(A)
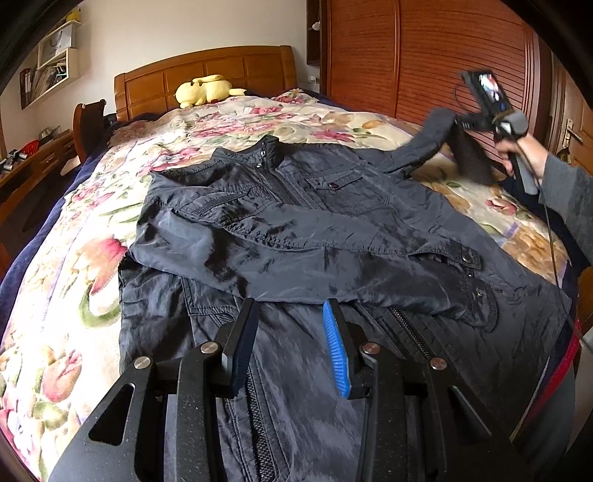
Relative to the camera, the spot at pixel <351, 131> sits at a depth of 0.68m.
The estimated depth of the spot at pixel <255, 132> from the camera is 0.71m.
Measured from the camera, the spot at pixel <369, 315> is 0.18m away.
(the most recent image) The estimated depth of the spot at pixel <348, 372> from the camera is 0.07m.
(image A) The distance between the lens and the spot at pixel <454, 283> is 0.19m.
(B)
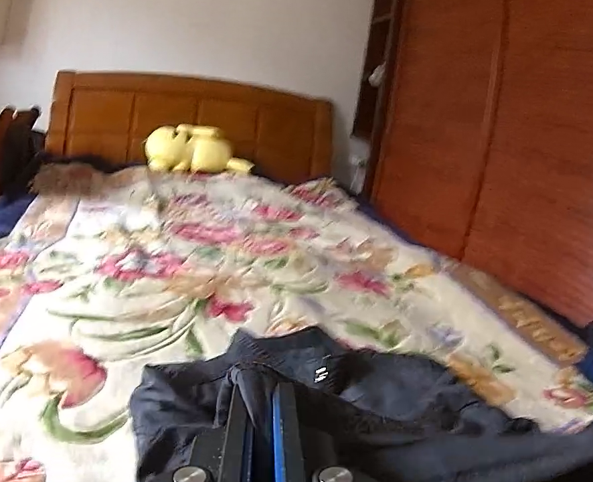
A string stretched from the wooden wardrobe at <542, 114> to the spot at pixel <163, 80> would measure 1.62m.
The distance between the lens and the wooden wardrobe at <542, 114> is 1.05m.
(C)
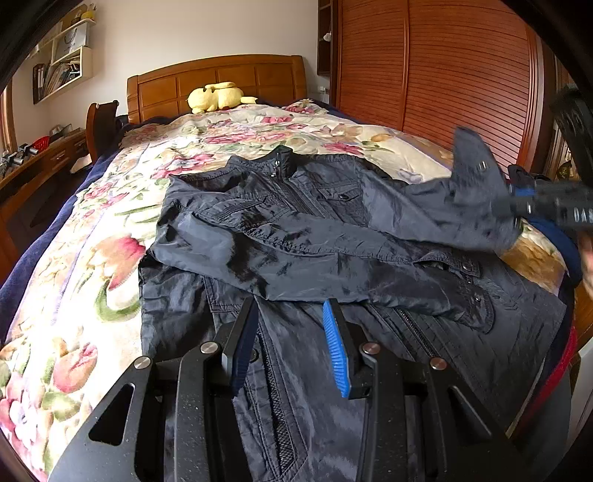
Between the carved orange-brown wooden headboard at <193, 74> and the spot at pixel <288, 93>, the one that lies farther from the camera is the spot at pixel <288, 93>.
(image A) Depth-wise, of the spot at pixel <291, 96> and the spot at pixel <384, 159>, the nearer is the spot at pixel <384, 159>.
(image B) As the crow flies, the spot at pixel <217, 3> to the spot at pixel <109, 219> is 1.36m.
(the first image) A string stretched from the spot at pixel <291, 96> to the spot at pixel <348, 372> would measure 1.67m.
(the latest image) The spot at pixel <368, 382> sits 0.06m from the camera.
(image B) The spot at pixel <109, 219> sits 1.13m from the camera.
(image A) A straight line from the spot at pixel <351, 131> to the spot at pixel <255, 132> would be 0.33m long.
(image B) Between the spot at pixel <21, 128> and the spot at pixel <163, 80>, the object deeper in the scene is the spot at pixel <163, 80>.
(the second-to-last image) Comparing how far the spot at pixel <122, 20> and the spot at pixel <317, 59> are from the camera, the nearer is the spot at pixel <122, 20>.
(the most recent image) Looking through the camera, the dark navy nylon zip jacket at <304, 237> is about 0.31m away.
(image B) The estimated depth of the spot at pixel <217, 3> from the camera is 1.84m.
